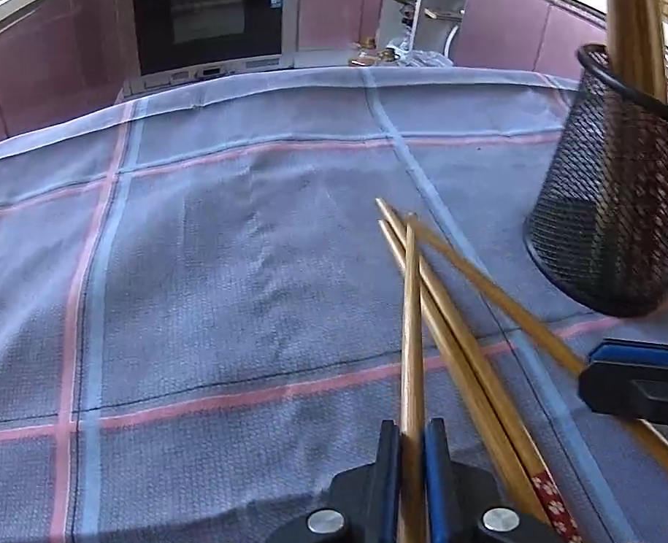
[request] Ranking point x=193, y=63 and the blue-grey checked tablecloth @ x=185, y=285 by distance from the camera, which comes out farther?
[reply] Point x=193, y=63
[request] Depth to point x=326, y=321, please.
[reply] 16.4 centimeters
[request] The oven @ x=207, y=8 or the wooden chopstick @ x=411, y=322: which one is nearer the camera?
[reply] The wooden chopstick
